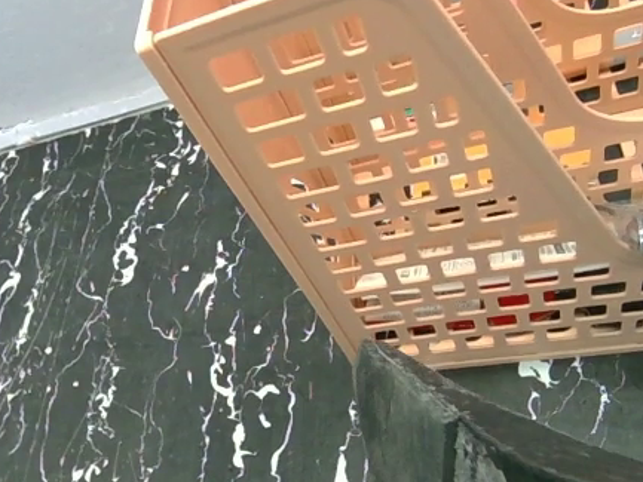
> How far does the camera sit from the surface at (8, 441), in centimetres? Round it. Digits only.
47
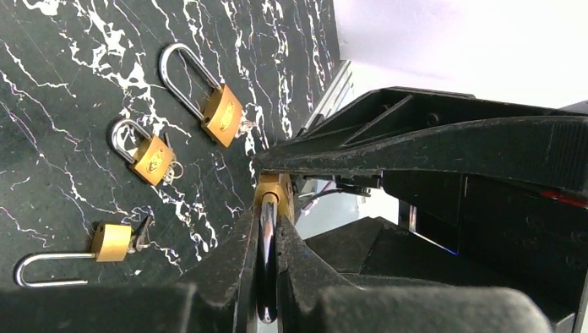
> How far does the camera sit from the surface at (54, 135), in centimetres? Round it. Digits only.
24
